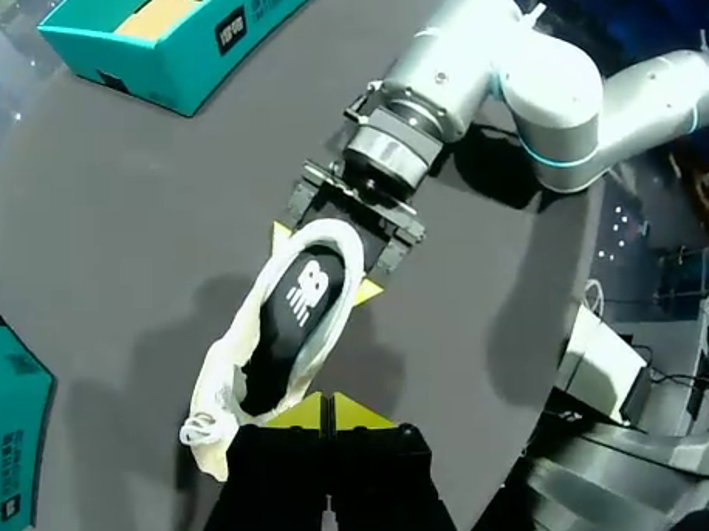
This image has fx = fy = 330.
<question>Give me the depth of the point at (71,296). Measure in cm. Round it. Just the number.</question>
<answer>30</answer>
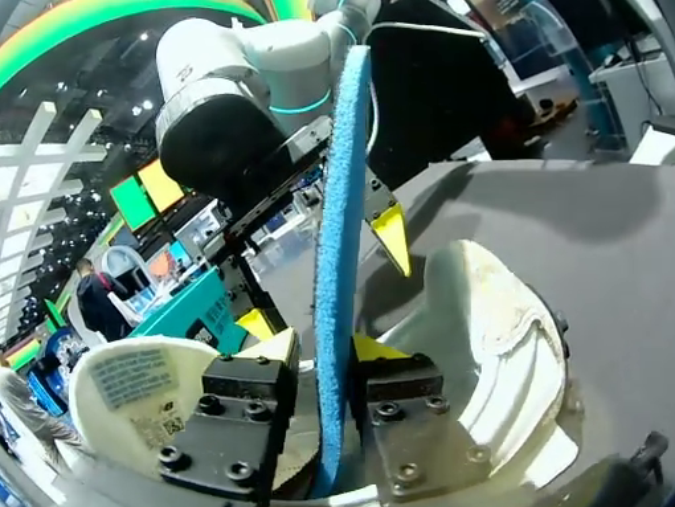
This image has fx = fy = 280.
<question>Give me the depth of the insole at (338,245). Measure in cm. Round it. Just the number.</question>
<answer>7</answer>
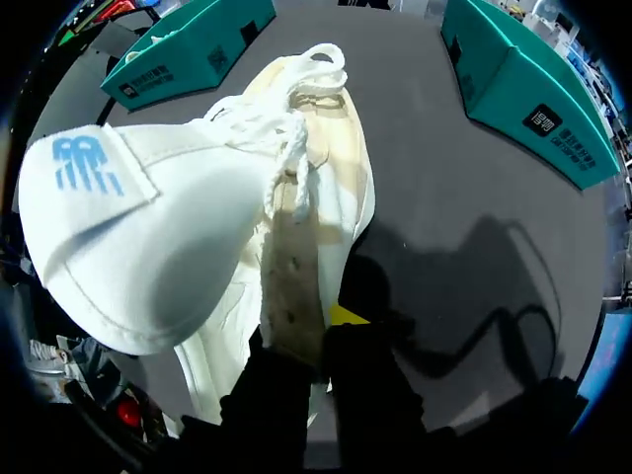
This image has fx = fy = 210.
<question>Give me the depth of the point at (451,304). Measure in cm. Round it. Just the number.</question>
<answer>18</answer>
